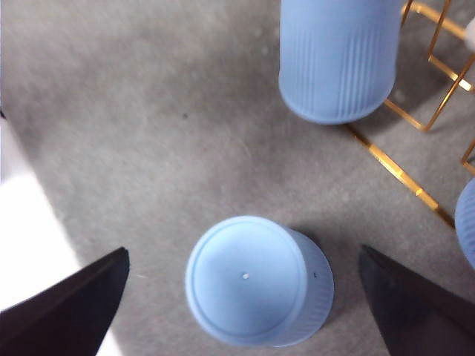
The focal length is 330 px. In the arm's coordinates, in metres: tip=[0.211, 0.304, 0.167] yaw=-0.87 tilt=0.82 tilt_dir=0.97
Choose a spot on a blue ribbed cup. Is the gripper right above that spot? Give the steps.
Blue ribbed cup: pixel (338, 44)
Going straight down, the gripper lands at: (262, 268)
Error right in the image ≈ 0.043 m
Error up in the image ≈ 0.107 m
Image right, in the arm's axes = (cos(yaw), sin(yaw)) = (cos(-0.87), sin(-0.87)) = (0.645, -0.764)
Image up, in the arm's axes = (-sin(yaw), cos(yaw)) = (0.764, 0.645)
Move = error right × image right + error up × image up = 0.043 × (0.645, -0.764) + 0.107 × (0.764, 0.645) = (0.109, 0.036) m
Goal = tip + move = (0.211, 0.304) + (0.109, 0.036) = (0.320, 0.340) m
Length of the move = √(0.109² + 0.036²) = 0.115 m
Lined up (within 0.02 m)? 0.115 ≥ 0.02, so no
